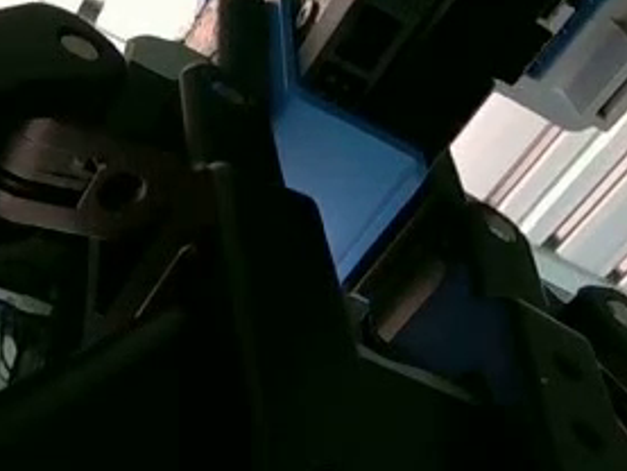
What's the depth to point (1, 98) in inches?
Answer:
Point (1, 98) appears at a camera distance of 3.7 in.
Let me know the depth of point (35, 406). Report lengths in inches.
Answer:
In camera coordinates, point (35, 406) has a depth of 2.7 in.
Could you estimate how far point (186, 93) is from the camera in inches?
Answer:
In this image, the depth of point (186, 93) is roughly 4.3 in.
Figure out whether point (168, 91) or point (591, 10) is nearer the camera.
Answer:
Between point (591, 10) and point (168, 91), the one closer to the camera is point (168, 91).
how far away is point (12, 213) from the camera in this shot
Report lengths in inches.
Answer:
Along the camera's viewing axis, point (12, 213) is 4.0 in out.
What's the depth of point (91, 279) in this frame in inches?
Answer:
The camera is separated from point (91, 279) by 4.1 in.
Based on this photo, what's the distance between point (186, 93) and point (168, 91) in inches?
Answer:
In the real scene, point (186, 93) and point (168, 91) are separated by 0.2 in, point to point.
